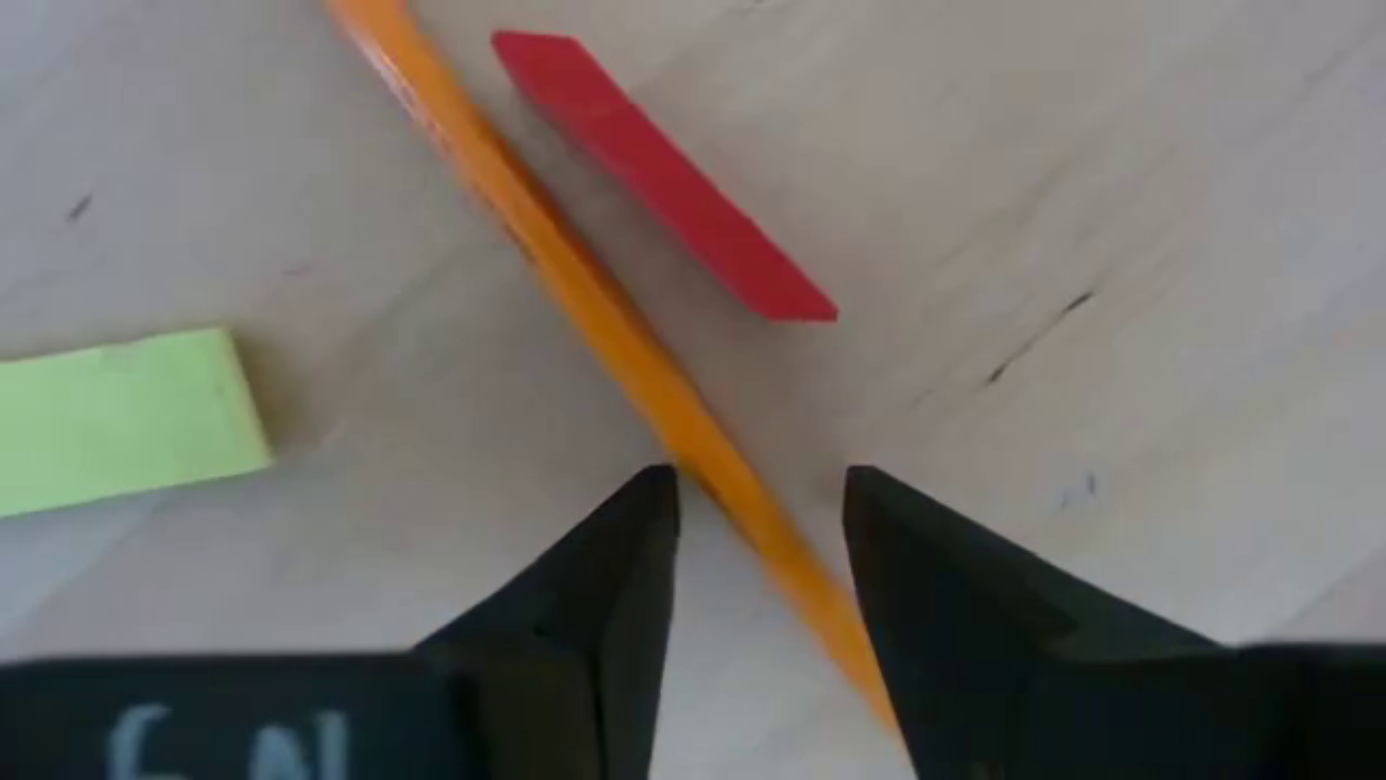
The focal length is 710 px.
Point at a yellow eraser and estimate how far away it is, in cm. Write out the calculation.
Location: (126, 414)
Edges: (112, 346), (137, 491)
Size in the image = sqrt((137 - 112)**2 + (491 - 346)**2) = 147 px
True size ~ 1.7 cm
Depth = focal length * true size / size in the image = 710 * 1.7 / 147 = 8.2 cm
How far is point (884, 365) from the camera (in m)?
0.09
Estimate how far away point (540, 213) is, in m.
0.08
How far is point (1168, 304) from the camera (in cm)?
9.3
